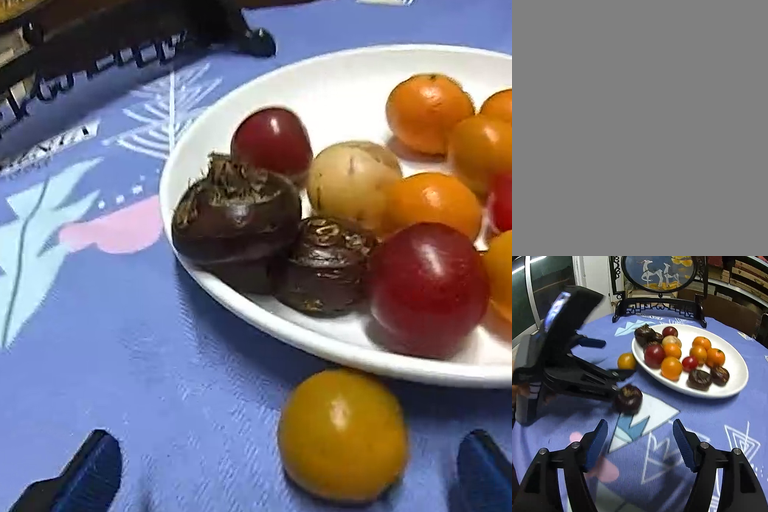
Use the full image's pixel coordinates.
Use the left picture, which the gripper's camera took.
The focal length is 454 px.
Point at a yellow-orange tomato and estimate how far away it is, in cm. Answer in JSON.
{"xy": [341, 434], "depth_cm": 11.0}
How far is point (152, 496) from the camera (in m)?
0.137
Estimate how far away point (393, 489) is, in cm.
12.6
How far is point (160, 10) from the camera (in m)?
0.360
